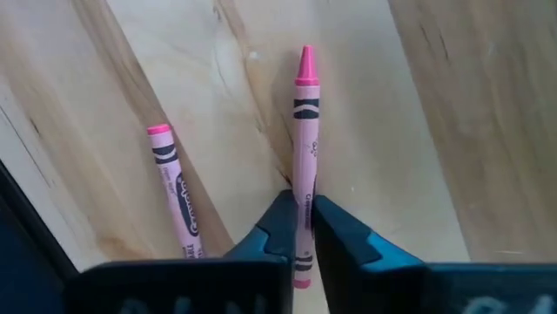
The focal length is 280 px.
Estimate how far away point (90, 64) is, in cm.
10.1
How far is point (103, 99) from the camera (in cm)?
10.4
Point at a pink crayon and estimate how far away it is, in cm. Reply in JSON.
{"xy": [306, 101], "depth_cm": 8.5}
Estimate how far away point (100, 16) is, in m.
0.094
